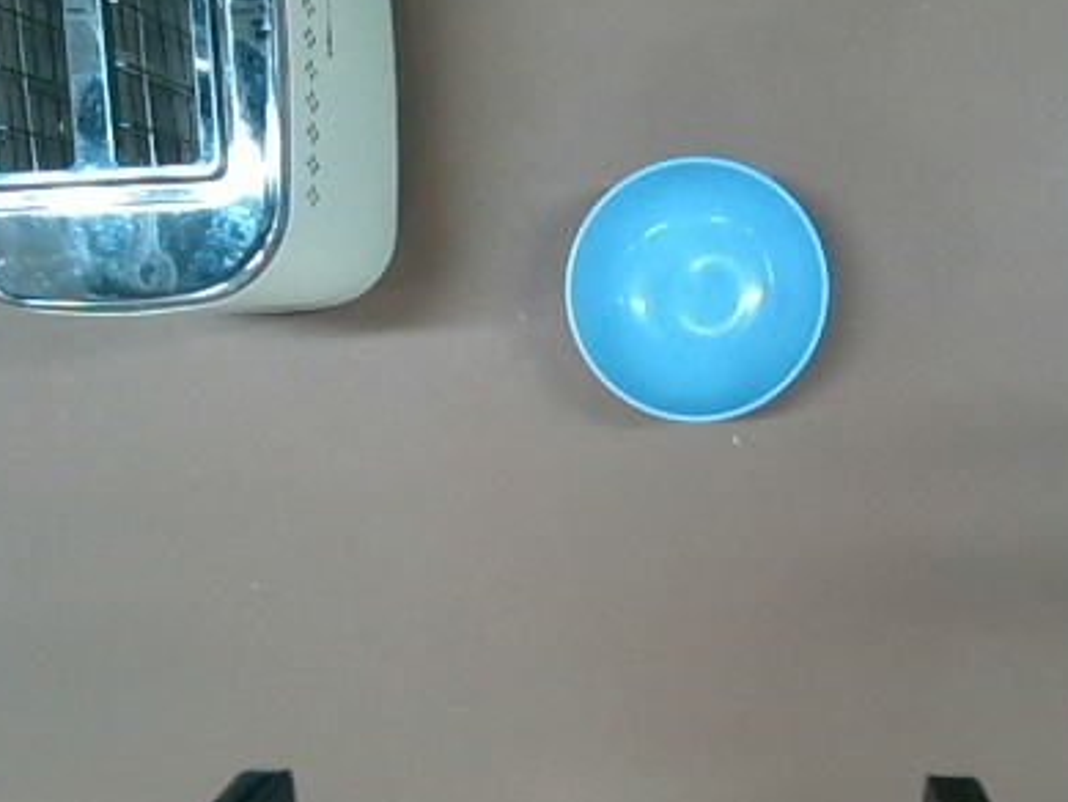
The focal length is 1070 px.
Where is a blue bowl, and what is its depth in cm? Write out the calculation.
Position in the image: (695, 292)
Opposite edges: (564, 289), (830, 289)
Size in pixels = 830 - 564 = 266 px
Real size: about 14.1 cm
Depth = focal length * real size / size in pixels = 1070 * 14.1 / 266 = 56.7 cm
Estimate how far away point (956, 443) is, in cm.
60.2
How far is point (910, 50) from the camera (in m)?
0.581
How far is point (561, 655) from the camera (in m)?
0.622
